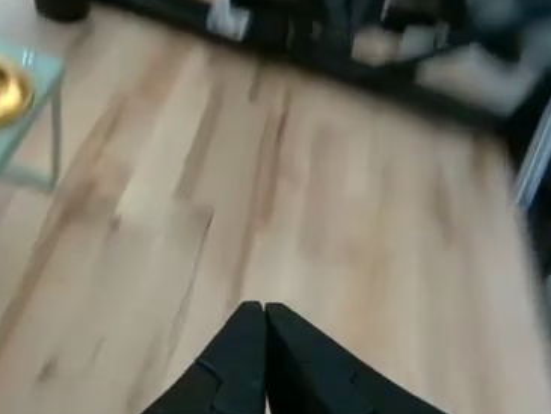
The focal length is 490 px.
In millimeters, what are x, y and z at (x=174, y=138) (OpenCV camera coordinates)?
(-111, -74, 528)

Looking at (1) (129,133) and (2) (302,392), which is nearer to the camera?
(2) (302,392)

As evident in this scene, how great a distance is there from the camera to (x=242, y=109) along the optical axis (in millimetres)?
596

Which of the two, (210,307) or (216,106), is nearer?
(210,307)

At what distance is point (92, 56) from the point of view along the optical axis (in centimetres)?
56.8

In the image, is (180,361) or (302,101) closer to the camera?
(180,361)

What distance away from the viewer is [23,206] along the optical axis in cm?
41.1

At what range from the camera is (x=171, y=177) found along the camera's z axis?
1.608 feet

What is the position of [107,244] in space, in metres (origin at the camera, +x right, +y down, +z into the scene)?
(-0.148, 0.032, 0.418)

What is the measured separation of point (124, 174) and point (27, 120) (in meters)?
0.174

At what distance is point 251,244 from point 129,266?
121 millimetres

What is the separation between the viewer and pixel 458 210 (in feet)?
2.011

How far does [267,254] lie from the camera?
18.56 inches

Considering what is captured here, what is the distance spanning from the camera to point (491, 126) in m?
0.745

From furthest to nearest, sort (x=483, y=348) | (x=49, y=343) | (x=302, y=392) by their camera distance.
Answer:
(x=483, y=348) > (x=49, y=343) > (x=302, y=392)

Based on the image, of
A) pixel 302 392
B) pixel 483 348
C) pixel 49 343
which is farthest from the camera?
pixel 483 348

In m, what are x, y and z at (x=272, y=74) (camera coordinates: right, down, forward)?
(-0.006, -0.174, 0.662)

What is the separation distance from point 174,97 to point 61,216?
0.708ft

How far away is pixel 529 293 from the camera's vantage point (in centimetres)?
56.2

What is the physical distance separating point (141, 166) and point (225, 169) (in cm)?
9.0

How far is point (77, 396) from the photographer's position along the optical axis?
33.0cm

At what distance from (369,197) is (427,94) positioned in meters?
0.233

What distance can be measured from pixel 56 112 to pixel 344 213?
30.9cm
